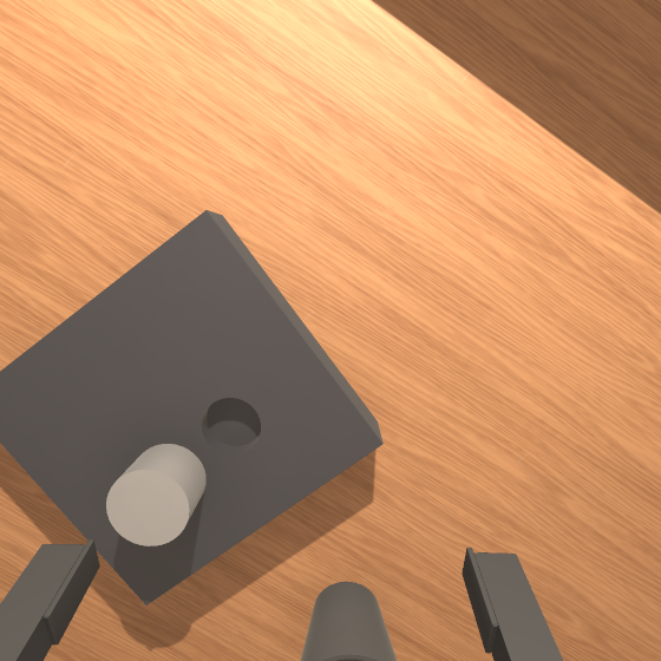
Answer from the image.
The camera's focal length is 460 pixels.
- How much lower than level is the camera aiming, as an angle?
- 80 degrees
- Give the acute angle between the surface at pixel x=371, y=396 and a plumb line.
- 90 degrees
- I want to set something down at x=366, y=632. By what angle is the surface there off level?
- 82 degrees
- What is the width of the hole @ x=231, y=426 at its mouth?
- 0.04 m
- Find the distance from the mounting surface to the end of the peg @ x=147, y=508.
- 0.04 m
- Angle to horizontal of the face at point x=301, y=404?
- 0 degrees
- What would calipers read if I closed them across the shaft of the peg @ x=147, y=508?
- 0.05 m
